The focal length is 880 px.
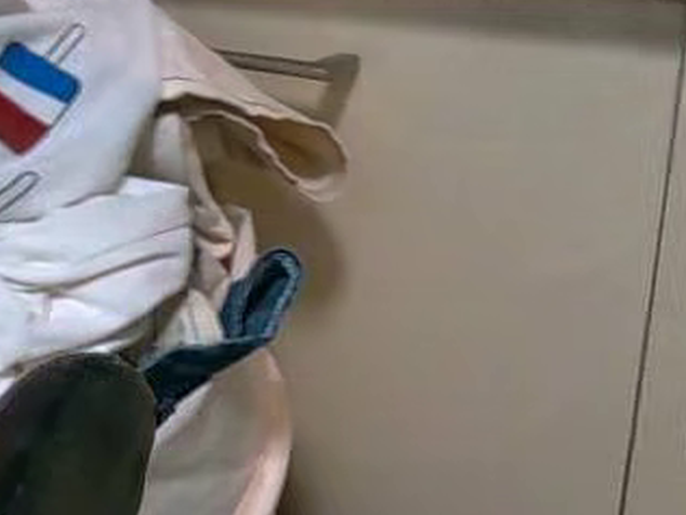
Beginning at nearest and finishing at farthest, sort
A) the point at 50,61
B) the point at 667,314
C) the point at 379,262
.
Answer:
the point at 50,61
the point at 667,314
the point at 379,262

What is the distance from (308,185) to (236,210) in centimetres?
6.3

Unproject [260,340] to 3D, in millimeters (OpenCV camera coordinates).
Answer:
(-30, 31, 321)

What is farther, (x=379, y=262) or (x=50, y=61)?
(x=379, y=262)

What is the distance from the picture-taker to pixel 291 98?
20.12 inches

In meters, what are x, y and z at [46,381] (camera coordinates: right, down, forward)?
(-0.029, 0.012, 0.085)

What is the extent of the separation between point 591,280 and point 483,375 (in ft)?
0.31

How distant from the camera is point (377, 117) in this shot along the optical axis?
47.1 cm

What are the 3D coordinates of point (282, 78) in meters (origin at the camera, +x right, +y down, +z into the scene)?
(-0.034, -0.100, 0.508)

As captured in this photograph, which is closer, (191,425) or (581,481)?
(191,425)

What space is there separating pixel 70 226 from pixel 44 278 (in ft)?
0.07

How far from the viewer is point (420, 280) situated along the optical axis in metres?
0.49

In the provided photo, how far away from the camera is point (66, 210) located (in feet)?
1.03

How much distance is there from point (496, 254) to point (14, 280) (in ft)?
0.80

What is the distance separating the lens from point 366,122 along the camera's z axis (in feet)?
1.56

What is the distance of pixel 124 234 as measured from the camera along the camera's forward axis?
312 mm

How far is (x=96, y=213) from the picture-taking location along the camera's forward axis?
0.31 m

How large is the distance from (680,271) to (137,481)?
0.34 m

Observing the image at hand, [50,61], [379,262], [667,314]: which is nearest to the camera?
[50,61]

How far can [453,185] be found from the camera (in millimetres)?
453

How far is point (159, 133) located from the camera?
14.13 inches

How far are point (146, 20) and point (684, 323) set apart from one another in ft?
0.88

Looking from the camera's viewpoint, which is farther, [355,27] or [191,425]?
[355,27]
